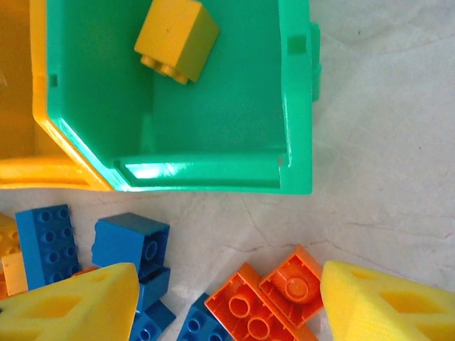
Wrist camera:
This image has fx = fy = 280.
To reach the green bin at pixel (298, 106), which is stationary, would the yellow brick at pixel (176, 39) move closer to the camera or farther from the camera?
closer

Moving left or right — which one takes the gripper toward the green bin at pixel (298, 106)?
right

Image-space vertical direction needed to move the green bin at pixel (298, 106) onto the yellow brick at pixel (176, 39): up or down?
up

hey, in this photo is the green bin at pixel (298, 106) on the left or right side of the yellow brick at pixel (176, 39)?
right

